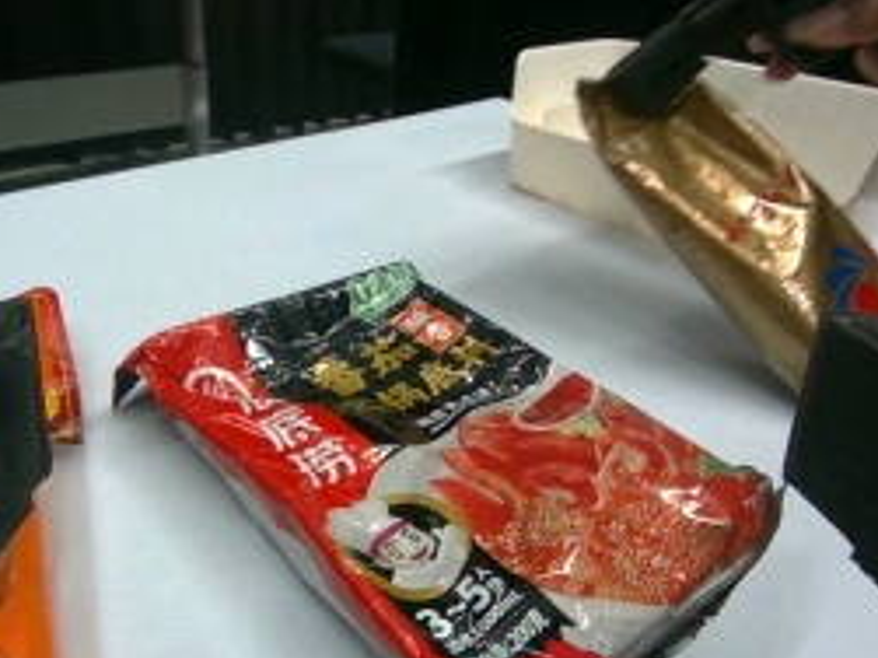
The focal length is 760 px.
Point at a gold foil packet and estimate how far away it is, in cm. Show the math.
Pixel: (774, 253)
Edges: (689, 265), (799, 172)
Apparent span = sqrt((799 - 689)**2 + (265 - 172)**2) = 144 px
Real span ~ 6.1 cm
Depth = focal length * real span / apparent span = 760 * 6.1 / 144 = 32.2 cm
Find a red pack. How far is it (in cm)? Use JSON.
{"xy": [522, 530], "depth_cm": 21.1}
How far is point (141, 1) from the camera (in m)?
2.059
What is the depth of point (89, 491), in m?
0.262
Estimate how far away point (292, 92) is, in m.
2.665
